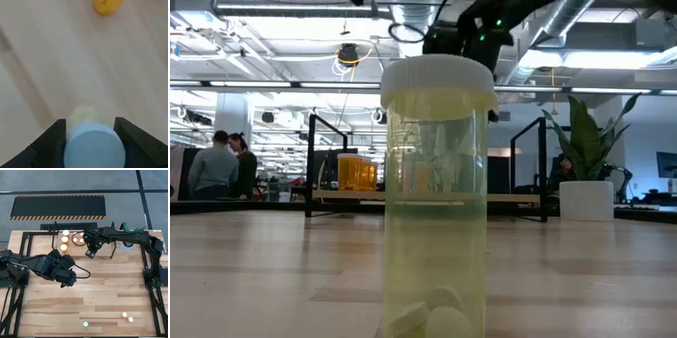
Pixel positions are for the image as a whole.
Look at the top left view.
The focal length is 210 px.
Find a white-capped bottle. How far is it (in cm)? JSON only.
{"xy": [95, 154], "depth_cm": 8.2}
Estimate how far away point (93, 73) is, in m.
0.183
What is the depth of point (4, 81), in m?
0.227
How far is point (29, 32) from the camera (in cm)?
18.2
